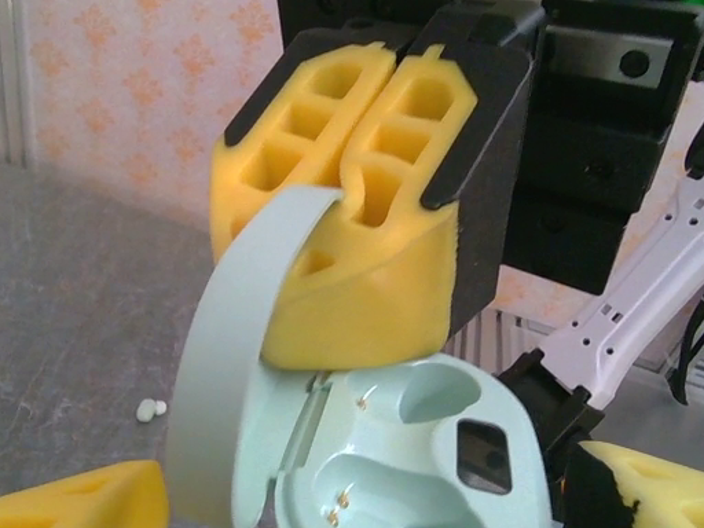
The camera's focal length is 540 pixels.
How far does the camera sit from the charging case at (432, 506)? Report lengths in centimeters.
7.9 cm
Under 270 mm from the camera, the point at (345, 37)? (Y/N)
Y
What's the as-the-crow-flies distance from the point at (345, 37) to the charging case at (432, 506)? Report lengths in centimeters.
9.5 cm
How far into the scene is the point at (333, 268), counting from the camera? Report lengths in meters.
0.086 m
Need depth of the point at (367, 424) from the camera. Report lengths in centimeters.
8.9 cm
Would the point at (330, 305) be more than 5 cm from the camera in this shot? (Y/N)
Y
